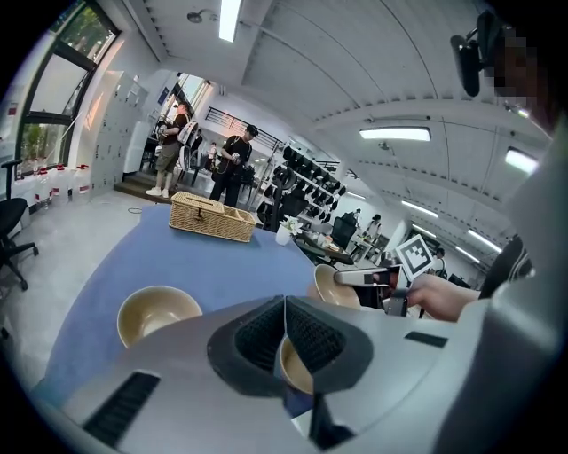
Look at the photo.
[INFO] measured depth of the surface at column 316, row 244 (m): 1.4
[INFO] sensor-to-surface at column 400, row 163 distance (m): 2.4
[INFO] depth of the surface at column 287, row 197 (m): 2.6
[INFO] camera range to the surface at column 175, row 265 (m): 0.3
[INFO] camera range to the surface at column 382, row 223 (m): 4.2
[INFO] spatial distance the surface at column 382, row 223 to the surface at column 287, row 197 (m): 3.9
